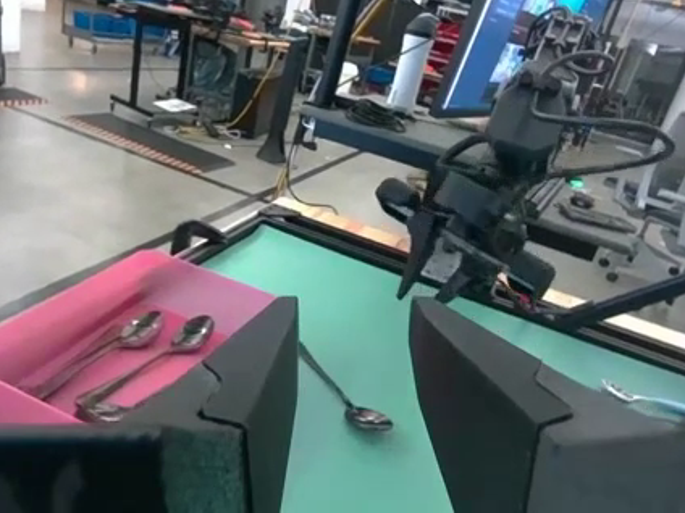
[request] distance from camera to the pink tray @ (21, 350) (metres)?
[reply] Depth: 0.46 m.
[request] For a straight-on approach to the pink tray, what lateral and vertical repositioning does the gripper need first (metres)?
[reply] The offset is 0.27 m to the left and 0.21 m down.
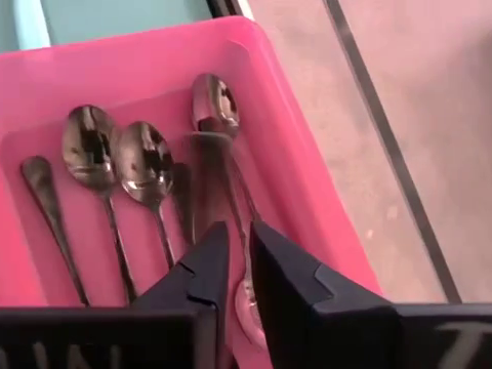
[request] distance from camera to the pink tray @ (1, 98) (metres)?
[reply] Depth: 0.18 m.
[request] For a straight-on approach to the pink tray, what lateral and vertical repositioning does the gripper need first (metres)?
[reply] The offset is 0.13 m to the left and 0.04 m up.
